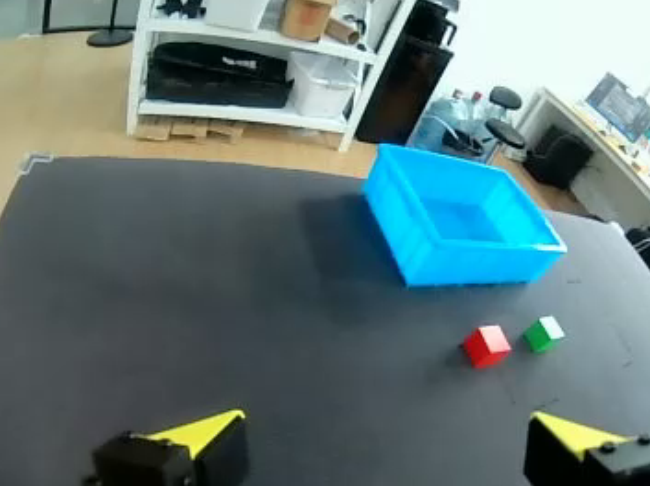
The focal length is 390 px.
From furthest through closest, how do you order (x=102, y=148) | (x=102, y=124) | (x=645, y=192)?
(x=645, y=192) → (x=102, y=124) → (x=102, y=148)

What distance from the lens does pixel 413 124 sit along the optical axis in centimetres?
216.5

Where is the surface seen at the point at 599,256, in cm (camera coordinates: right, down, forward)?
(53.0, 1.7, 61.9)

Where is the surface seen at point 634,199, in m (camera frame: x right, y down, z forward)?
(2.272, -0.387, 2.207)

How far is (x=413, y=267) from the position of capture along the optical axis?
0.383 metres

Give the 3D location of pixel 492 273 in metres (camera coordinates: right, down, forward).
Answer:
(0.194, 0.034, 0.421)

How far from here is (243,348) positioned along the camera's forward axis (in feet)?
0.956

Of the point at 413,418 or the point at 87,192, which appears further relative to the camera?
the point at 87,192

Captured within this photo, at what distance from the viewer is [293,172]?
484mm

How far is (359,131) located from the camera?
2139mm

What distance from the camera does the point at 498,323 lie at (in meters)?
0.394

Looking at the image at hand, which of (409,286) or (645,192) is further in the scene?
(645,192)

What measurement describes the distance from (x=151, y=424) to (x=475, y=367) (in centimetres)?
28.9

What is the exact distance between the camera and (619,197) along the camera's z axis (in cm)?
233.0

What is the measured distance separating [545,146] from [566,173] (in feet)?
1.021

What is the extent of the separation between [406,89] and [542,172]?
1.456 m

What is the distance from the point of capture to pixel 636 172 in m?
1.826

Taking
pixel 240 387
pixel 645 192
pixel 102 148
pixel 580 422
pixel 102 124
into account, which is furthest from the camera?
pixel 645 192

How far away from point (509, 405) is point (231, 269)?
29.0 cm

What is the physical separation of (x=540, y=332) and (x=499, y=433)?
14.1 cm

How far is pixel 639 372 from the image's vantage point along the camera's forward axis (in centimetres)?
40.8

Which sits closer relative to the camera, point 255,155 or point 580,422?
point 580,422

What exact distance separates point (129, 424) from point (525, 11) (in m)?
2.767
